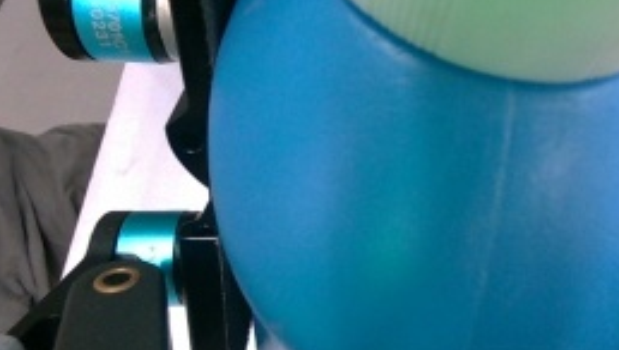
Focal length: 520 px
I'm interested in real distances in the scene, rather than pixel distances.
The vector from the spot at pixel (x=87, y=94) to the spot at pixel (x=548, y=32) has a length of 49.9 inches.
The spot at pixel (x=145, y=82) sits 15.9 inches from the camera.
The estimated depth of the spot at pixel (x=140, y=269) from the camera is 2.7 inches.
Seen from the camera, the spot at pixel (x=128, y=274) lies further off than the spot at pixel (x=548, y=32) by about 1.2 inches.
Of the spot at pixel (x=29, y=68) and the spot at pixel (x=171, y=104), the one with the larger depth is the spot at pixel (x=29, y=68).
